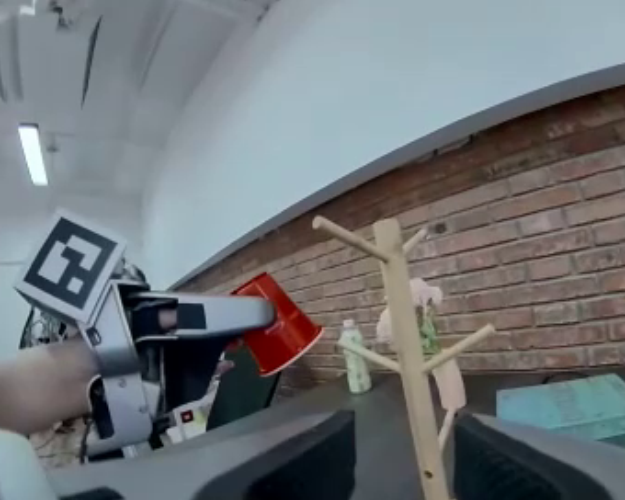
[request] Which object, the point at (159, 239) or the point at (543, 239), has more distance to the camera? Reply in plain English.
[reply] The point at (159, 239) is farther.
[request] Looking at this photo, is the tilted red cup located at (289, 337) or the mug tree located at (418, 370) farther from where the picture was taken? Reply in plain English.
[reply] That would be the tilted red cup.
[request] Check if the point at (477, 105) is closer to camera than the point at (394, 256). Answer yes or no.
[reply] no
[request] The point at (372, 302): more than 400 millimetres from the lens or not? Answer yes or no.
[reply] yes
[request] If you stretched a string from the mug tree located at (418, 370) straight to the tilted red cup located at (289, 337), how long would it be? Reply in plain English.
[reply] Looks like 107 millimetres.
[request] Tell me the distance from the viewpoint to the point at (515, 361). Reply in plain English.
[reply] 551 millimetres from the camera.
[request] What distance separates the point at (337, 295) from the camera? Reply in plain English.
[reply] Looks like 1098 millimetres.
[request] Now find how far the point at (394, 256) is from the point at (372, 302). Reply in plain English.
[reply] Around 779 millimetres, point to point.
